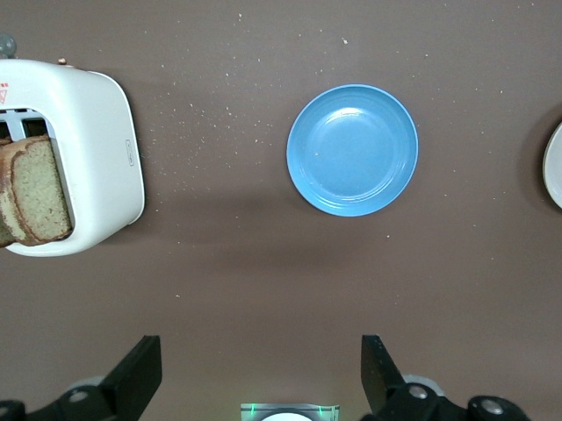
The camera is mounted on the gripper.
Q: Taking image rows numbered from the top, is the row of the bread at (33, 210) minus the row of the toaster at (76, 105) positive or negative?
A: positive
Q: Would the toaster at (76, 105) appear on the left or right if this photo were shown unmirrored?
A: left
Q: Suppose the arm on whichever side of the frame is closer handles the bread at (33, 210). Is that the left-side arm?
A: yes
